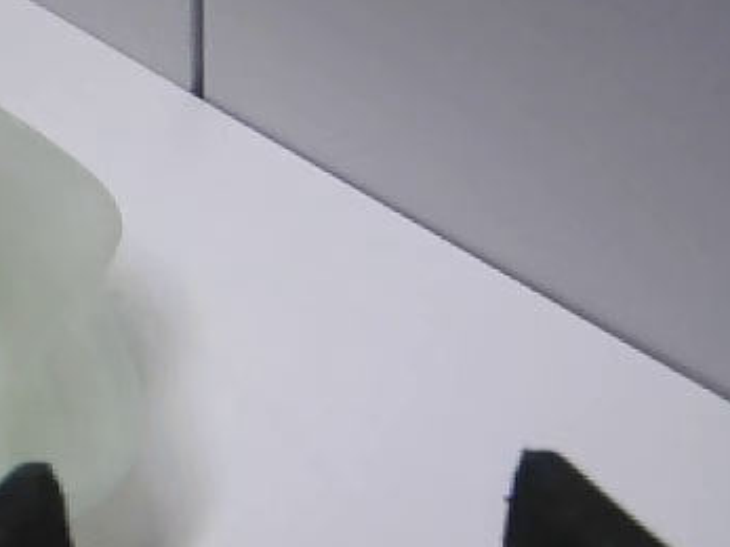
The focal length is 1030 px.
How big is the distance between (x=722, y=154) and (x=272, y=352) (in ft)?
0.463

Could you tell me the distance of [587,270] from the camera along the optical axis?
0.342 meters

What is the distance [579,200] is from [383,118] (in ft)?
0.227

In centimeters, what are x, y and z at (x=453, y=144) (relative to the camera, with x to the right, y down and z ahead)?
(2.8, -4.1, 33.6)

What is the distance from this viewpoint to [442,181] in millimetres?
349

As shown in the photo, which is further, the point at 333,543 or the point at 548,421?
the point at 548,421

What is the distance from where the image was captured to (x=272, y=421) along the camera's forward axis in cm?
30.5

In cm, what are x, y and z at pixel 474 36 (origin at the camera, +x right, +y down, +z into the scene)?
(3.2, -6.9, 31.0)

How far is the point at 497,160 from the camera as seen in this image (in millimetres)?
331

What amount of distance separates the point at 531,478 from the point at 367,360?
212 mm

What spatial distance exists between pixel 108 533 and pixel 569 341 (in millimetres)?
160

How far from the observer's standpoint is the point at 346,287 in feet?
1.115

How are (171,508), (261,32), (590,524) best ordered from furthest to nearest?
(261,32), (171,508), (590,524)

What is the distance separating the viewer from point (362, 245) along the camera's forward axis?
13.86 inches

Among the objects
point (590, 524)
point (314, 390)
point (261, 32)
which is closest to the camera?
point (590, 524)

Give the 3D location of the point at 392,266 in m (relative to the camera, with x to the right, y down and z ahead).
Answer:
(0.009, -0.002, 0.349)

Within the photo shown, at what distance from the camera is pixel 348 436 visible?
0.306 m

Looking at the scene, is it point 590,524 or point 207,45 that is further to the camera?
point 207,45

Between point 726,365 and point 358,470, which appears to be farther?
point 726,365

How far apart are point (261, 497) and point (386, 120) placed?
0.132 metres

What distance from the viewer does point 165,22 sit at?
1.206ft

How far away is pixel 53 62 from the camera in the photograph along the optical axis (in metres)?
0.380

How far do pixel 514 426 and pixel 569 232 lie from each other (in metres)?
0.065
